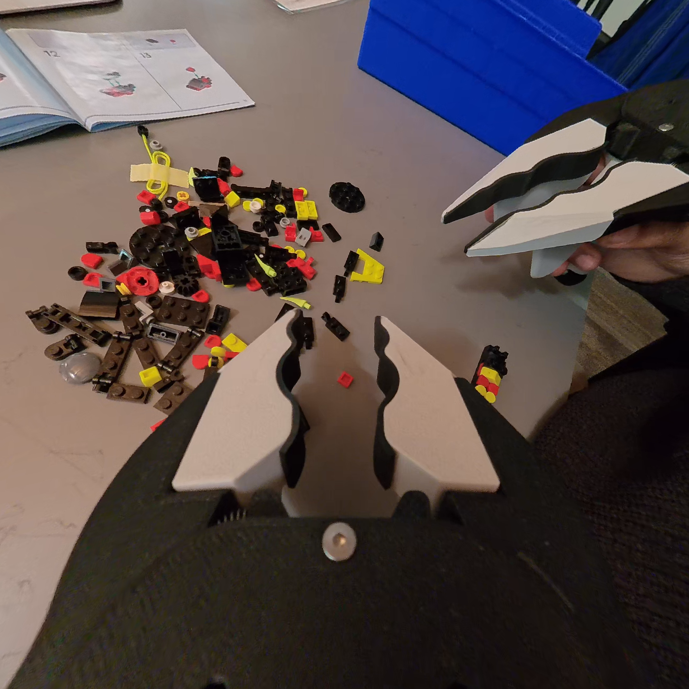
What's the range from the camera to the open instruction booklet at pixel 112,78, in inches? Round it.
9 in
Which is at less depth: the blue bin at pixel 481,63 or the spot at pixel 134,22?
The spot at pixel 134,22
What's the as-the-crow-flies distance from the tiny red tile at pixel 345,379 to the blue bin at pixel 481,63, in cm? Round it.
37 cm
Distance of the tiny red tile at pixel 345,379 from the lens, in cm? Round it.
18 cm
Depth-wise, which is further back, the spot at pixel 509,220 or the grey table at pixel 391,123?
The grey table at pixel 391,123
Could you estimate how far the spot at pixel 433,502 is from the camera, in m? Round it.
0.07 m
